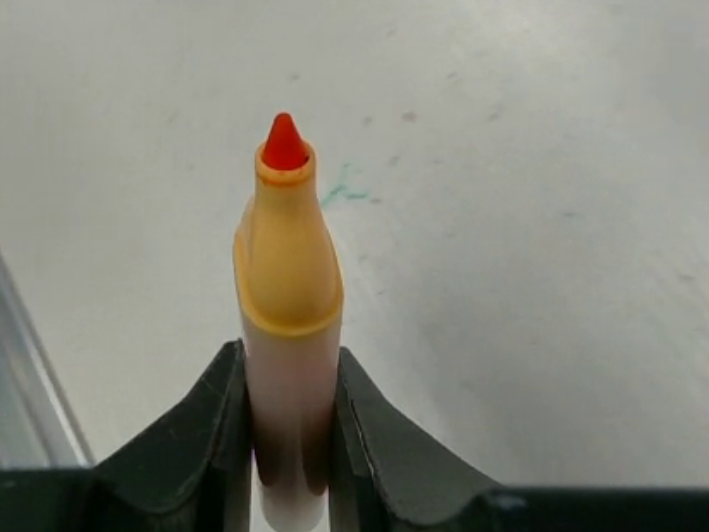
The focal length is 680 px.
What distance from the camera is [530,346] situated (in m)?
0.219

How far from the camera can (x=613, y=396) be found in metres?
0.209

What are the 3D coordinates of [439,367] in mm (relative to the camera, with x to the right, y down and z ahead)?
(28, 34, 228)

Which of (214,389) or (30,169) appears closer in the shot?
(214,389)

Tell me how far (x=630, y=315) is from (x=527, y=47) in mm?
93

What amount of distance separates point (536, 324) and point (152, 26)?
202 millimetres

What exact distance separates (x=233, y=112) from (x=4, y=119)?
0.434ft

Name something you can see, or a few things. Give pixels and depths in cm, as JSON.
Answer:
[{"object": "uncapped pen", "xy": [288, 288], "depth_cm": 9.0}]

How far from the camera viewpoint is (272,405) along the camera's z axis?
11.0 centimetres

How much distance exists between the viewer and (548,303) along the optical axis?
0.218 meters

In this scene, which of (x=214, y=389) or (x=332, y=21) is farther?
(x=332, y=21)

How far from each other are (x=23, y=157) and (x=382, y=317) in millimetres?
195

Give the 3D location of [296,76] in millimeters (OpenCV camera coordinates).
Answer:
(-22, -73, 258)

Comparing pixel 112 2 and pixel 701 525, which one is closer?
pixel 701 525

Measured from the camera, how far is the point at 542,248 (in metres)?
0.220

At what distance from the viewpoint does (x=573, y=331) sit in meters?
0.215

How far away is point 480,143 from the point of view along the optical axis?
0.230 metres

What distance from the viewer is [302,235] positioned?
87 mm
